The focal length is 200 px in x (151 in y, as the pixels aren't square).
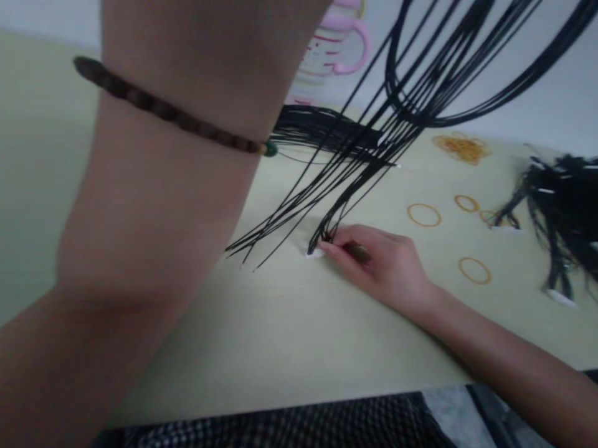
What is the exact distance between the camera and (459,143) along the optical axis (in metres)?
0.440

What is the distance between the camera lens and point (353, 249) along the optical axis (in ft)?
0.639

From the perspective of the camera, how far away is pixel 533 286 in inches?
9.56

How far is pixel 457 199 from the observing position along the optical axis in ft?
1.049

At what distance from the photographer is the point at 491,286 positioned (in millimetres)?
234

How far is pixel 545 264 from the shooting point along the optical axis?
26.9 centimetres

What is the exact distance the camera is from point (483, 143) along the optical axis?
48.0cm

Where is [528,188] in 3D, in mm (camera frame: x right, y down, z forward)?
(463, -96, 384)

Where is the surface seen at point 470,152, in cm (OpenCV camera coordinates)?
(38.7, -21.5, 43.2)

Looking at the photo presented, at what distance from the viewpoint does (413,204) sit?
0.288 m

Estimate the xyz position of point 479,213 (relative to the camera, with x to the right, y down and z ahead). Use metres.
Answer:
(0.293, -0.024, 0.312)

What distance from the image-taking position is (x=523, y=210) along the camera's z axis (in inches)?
13.35
